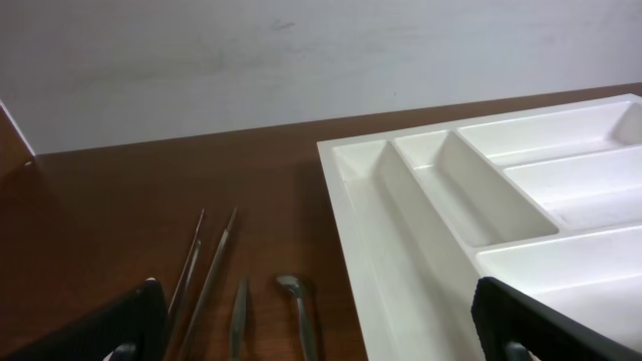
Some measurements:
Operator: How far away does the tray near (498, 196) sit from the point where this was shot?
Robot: 331 millimetres.
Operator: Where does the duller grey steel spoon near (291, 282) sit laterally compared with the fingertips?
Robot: Left by 28 millimetres.
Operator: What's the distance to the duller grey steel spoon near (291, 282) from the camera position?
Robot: 300 millimetres.
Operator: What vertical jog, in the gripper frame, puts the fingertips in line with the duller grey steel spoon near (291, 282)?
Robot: Down by 143 millimetres.
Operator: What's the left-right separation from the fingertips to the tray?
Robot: Right by 180 millimetres.
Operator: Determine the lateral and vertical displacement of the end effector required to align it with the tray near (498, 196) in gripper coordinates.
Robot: Right by 180 millimetres, then down by 87 millimetres.
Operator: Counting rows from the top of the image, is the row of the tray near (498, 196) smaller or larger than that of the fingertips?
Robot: Smaller.
